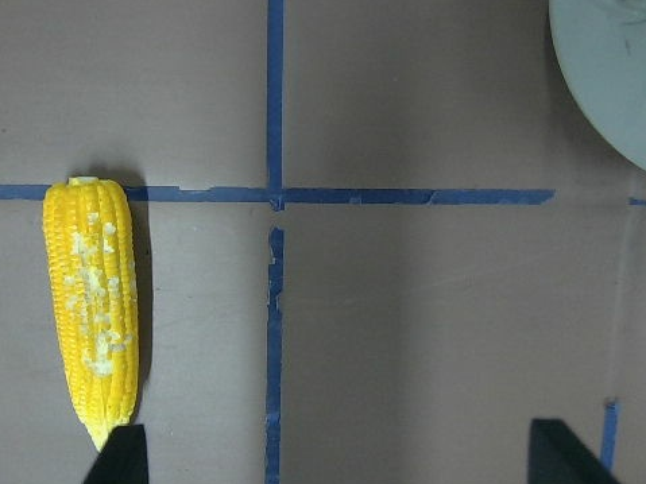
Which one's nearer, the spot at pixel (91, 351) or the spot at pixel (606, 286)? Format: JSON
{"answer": "spot at pixel (91, 351)"}

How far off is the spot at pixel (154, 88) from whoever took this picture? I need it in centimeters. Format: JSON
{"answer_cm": 38.6}

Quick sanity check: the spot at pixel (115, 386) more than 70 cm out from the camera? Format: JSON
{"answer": false}

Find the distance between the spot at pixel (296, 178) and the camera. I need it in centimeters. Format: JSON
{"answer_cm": 40.6}

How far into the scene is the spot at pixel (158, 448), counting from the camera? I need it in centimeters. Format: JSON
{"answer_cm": 43.8}

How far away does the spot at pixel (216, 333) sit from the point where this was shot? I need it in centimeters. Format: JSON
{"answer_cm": 42.4}

